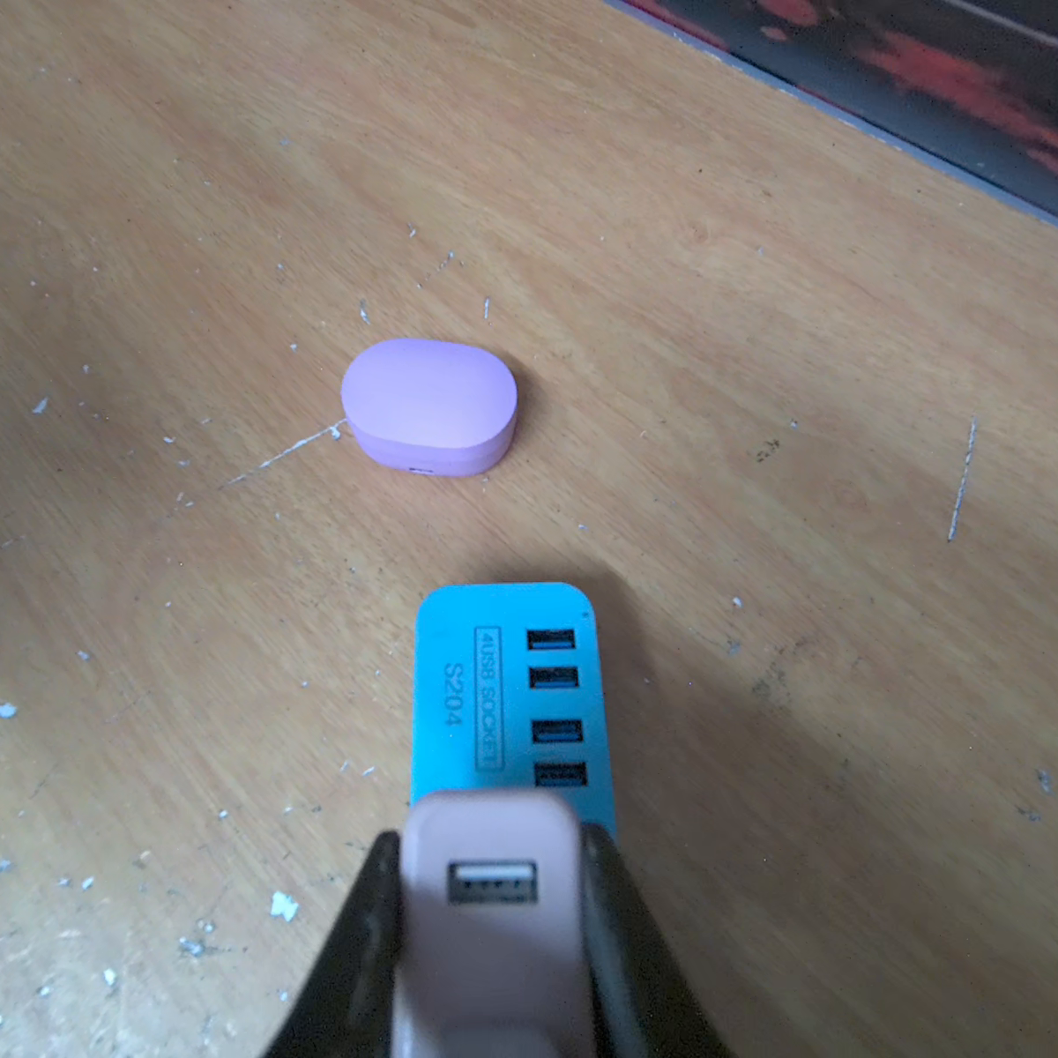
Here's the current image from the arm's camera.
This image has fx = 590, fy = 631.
Question: I'm wondering how far the lilac oval case at (428, 406) is from the pink USB charger at (490, 825).
Answer: 14.0 centimetres

Question: Check whether the lilac oval case measures more than 3.5 centimetres from side to side.
Answer: Yes

Question: Looking at this photo, is the blue power strip or the pink USB charger farther from where the picture was taken?
Answer: The blue power strip is further.

Question: I'd like the distance from the camera to the lilac oval case.
Answer: Depth: 19.8 centimetres.

